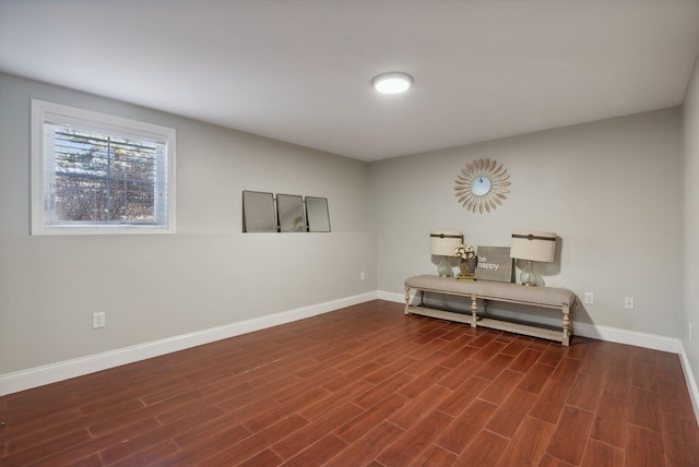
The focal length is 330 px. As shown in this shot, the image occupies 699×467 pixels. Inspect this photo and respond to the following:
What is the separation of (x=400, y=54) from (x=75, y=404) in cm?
314

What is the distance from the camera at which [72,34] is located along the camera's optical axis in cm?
191

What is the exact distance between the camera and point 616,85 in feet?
8.56

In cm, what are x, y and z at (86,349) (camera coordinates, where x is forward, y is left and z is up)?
(265, 210, -93)

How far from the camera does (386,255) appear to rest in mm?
5359

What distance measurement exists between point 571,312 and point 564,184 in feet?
4.57

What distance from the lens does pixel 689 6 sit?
1664 mm

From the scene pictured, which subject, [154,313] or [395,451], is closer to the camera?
[395,451]

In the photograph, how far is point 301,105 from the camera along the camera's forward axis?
3.02 metres

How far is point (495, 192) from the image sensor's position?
4.19 meters

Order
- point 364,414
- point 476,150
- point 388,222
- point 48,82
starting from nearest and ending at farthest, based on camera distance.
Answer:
1. point 364,414
2. point 48,82
3. point 476,150
4. point 388,222

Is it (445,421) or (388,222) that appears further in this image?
(388,222)

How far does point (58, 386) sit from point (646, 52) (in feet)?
15.2

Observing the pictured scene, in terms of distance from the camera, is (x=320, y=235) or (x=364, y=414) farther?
(x=320, y=235)

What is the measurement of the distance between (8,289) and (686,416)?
181 inches

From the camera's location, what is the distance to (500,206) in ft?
13.6

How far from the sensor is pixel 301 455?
5.56ft

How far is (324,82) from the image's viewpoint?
101 inches

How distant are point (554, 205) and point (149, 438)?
4185 mm

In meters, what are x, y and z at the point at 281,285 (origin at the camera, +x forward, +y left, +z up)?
(4.10, 0.85, -0.64)

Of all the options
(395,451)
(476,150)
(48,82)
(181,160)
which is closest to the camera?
(395,451)

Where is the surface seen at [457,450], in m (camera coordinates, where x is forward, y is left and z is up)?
(1.75, -0.57, -1.15)

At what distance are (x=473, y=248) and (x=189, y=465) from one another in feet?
12.3
